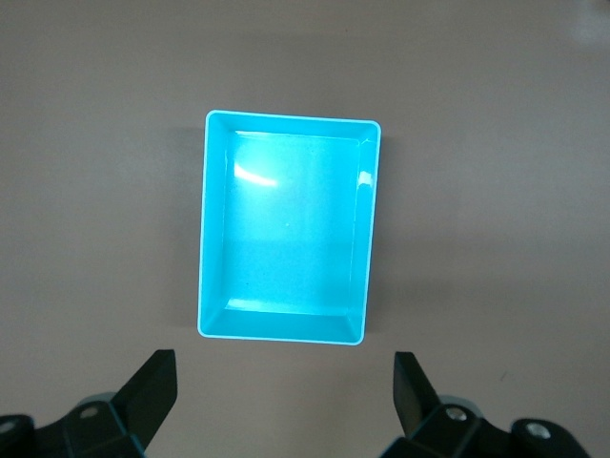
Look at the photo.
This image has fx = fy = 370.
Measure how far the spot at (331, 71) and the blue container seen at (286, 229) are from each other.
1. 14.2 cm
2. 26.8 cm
2. 26.8 cm
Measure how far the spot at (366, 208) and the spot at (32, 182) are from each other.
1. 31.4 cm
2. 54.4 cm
2. 54.4 cm
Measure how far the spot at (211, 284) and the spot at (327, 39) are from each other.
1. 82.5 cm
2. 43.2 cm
2. 43.2 cm
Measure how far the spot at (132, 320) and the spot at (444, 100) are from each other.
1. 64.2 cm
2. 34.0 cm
1. 64.2 cm
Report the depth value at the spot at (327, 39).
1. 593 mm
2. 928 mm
1. 593 mm
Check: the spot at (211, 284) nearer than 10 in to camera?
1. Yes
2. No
2. No
